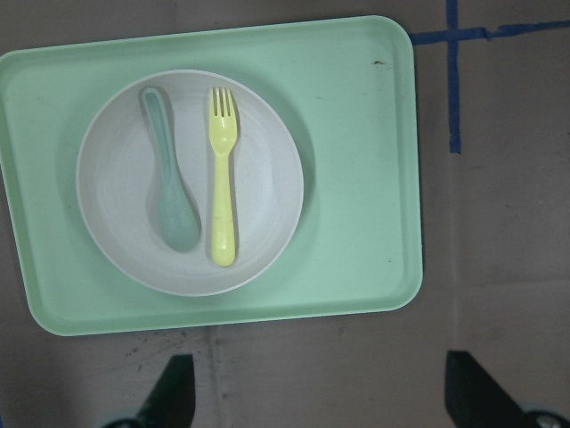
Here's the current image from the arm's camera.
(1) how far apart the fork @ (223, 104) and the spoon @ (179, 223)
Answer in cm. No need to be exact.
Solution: Roughly 12cm in a straight line.
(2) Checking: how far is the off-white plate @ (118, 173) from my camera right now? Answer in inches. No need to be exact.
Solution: The depth is 15in.
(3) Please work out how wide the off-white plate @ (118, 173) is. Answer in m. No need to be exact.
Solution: Maybe 0.20m.
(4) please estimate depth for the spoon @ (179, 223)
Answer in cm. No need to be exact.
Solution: Maybe 38cm.
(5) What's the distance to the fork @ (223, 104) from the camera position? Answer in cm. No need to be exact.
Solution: Roughly 36cm.
